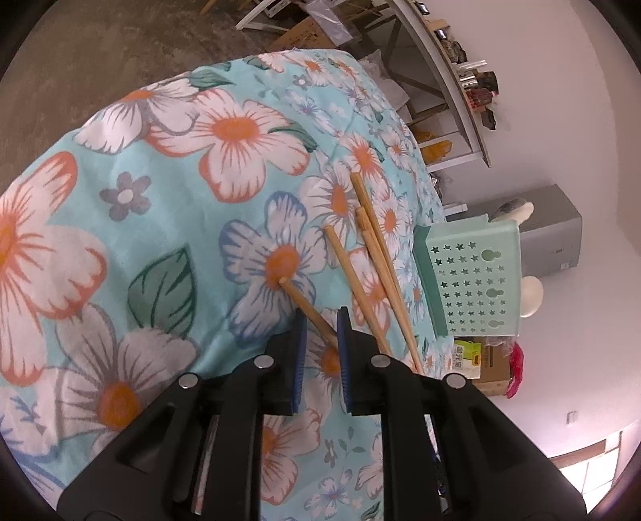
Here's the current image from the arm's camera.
Between the surface at <216, 106> and the brown cardboard box at <490, 371>, the greater distance from the camera belongs to the brown cardboard box at <490, 371>.
The yellow-green sticker at <466, 356> lies at roughly 1371mm from the camera.
The direct distance between the yellow-green sticker at <466, 356> and the surface at <277, 313> works out to 1754mm.
A string stretched from the brown cardboard box at <490, 371> to the surface at <204, 384> would measure 1855mm.
Measured from the camera, the surface at <277, 313> is 99mm away.
From the viewpoint of this photo, the surface at <474, 355> is 1349mm away.
Depth-wise, the surface at <471, 285> exceeds the surface at <204, 384> by 217mm.
In this photo, of the surface at <306, 212> and the surface at <456, 270>, the more distant one is the surface at <456, 270>.
